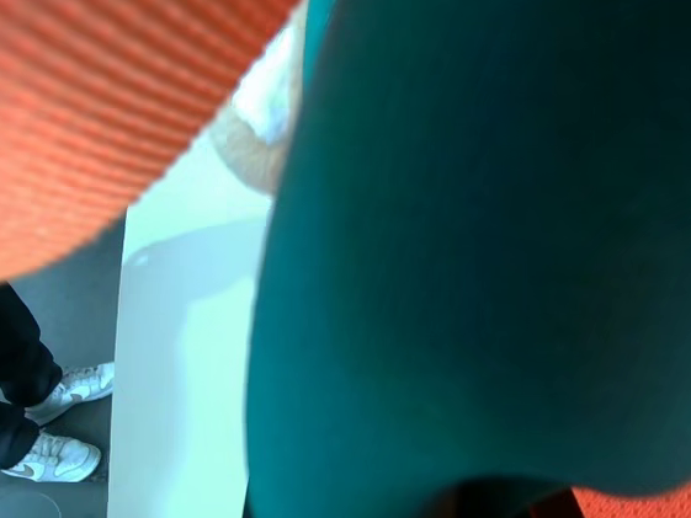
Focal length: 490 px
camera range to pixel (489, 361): 6.5 centimetres.
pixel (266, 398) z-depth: 7.1 centimetres.
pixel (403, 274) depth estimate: 6.3 centimetres.
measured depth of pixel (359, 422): 6.6 centimetres.
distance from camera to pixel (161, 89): 6.4 centimetres.
